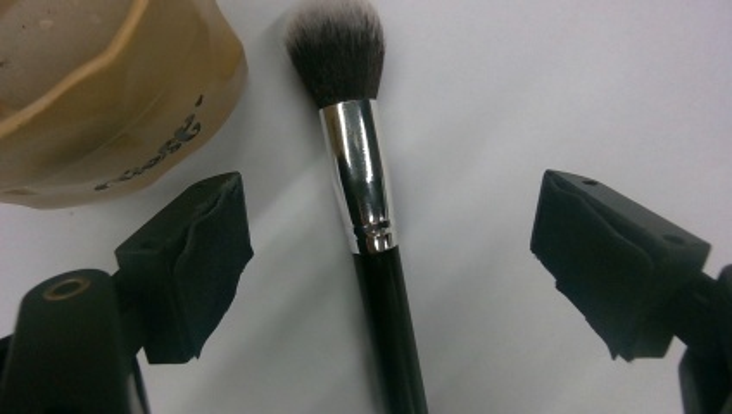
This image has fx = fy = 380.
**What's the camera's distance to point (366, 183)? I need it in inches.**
5.0

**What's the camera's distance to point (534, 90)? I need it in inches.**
5.8

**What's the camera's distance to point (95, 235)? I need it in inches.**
5.3

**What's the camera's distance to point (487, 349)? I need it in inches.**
6.1

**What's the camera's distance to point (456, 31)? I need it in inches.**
5.6

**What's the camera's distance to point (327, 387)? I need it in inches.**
5.8

